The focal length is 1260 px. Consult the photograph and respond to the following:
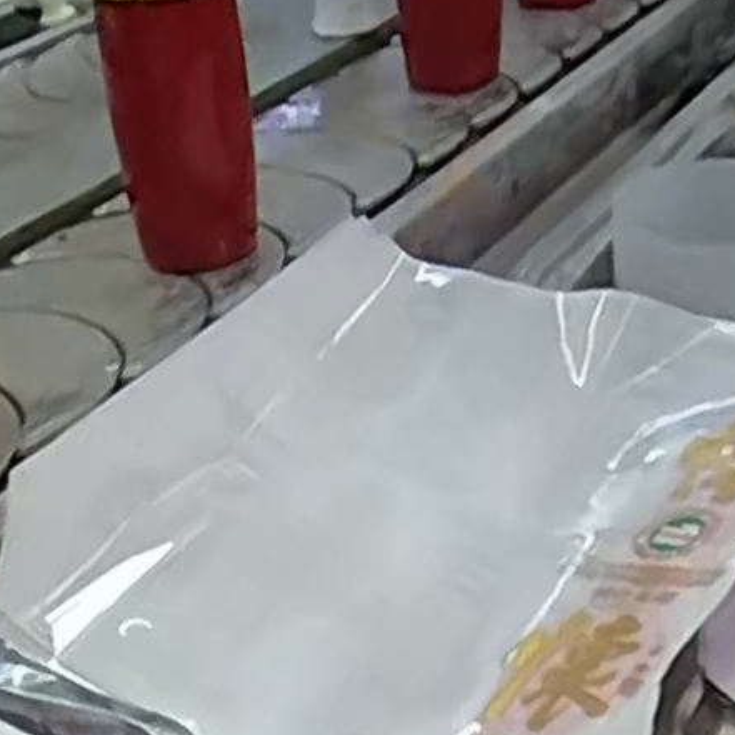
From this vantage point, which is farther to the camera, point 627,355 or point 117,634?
point 627,355

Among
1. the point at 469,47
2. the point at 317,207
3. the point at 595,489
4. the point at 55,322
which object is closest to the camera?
the point at 595,489

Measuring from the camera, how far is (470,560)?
0.558m

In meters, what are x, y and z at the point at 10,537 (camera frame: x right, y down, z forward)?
(-0.158, 0.075, 0.549)

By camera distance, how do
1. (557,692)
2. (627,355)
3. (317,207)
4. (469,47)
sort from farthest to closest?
(469,47) → (317,207) → (627,355) → (557,692)

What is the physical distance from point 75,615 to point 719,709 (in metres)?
0.260

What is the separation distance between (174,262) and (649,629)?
16.42 inches

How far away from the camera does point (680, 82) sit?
1203mm

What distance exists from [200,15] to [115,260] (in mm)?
166

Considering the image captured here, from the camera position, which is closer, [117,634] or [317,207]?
[117,634]

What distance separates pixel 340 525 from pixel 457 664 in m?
0.098

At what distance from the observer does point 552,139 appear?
0.962 m

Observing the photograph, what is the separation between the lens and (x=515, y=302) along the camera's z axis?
716 millimetres

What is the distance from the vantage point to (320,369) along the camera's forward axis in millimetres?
668

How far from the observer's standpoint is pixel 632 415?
2.098ft

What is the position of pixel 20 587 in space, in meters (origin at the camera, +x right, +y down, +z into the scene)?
(-0.151, 0.096, 0.540)

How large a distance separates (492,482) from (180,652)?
6.70 inches

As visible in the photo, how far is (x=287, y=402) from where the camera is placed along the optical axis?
651 millimetres

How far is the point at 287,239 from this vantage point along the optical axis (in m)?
0.800

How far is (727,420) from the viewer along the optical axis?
59.0cm

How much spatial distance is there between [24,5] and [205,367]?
2.803 feet

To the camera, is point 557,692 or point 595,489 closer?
point 557,692

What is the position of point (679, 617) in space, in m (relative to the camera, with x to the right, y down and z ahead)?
(0.114, 0.092, 0.475)
